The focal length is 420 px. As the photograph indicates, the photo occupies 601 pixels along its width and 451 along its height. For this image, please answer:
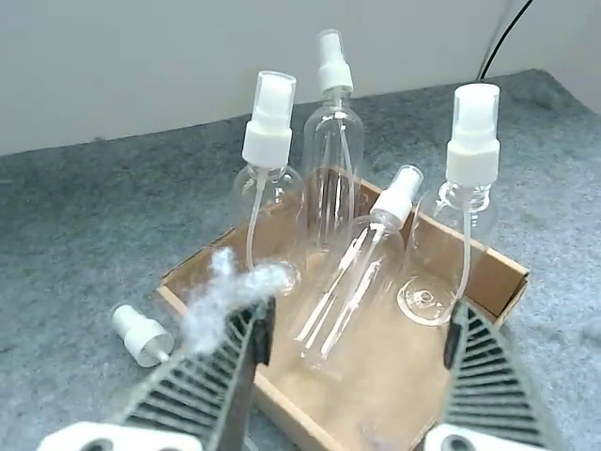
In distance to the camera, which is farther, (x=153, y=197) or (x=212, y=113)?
(x=212, y=113)

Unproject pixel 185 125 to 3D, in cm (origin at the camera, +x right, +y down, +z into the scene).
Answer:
(-12.6, -10.1, 42.5)

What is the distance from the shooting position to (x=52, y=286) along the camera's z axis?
28.9cm

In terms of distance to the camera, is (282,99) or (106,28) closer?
(282,99)

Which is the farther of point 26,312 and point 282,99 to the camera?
point 26,312

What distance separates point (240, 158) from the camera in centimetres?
38.8

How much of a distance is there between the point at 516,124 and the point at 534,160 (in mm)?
57

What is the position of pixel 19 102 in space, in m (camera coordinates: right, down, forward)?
(-0.251, -0.106, 0.363)

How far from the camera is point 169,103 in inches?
16.00

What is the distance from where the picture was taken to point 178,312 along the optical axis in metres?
0.227

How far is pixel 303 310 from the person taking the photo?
0.274 m

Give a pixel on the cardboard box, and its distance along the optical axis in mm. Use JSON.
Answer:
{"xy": [488, 272], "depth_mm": 260}

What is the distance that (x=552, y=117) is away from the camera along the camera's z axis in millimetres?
434

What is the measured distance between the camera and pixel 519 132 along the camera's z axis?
0.416m

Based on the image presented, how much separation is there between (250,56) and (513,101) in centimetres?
28.0

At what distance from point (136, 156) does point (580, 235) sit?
375 millimetres

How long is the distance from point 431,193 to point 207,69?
0.881 feet

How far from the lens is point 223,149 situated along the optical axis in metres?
0.395
